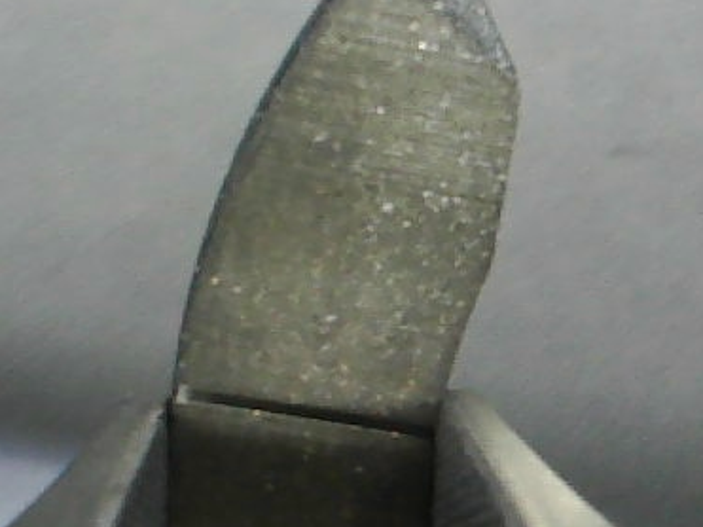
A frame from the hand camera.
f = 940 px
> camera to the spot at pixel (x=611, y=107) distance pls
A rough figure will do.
Approx. 49 cm.
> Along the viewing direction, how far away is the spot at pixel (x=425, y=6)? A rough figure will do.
Approx. 12 cm.
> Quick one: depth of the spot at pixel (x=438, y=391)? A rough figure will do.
Approx. 12 cm.
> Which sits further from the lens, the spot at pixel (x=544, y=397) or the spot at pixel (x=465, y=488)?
The spot at pixel (x=544, y=397).
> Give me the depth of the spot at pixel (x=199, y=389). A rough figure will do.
Approx. 11 cm.
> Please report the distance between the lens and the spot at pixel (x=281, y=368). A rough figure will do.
Approx. 12 cm.
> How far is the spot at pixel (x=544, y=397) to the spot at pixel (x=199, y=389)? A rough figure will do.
Approx. 26 cm.
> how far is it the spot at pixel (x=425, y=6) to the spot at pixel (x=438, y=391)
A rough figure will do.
Approx. 5 cm.
